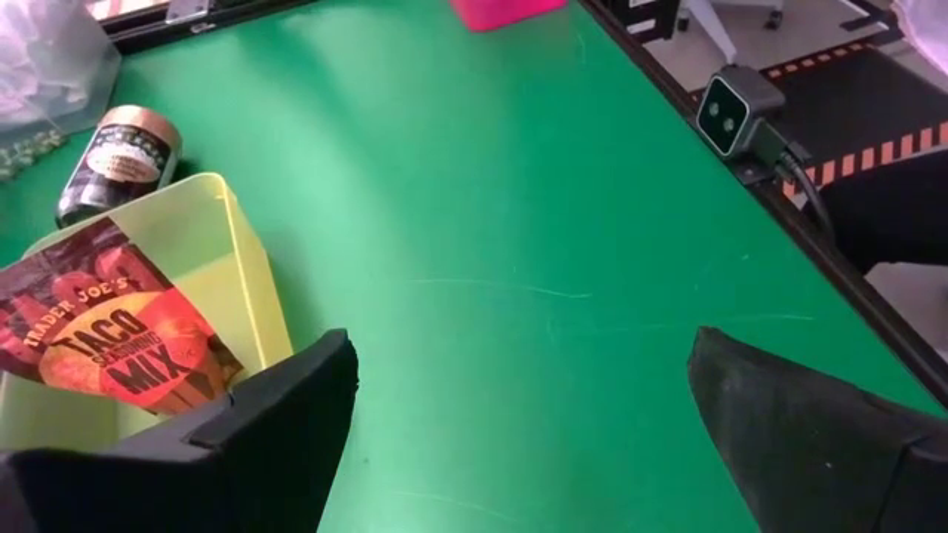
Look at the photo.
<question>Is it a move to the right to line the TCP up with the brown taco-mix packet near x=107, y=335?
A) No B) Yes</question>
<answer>A</answer>
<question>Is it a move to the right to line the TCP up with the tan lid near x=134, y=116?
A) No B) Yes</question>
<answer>A</answer>
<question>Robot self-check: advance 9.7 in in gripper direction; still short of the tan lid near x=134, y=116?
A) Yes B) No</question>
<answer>A</answer>
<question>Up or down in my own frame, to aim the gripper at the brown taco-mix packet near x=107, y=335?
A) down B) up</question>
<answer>A</answer>
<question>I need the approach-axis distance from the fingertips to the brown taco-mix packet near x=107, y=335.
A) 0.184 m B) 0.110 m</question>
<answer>B</answer>
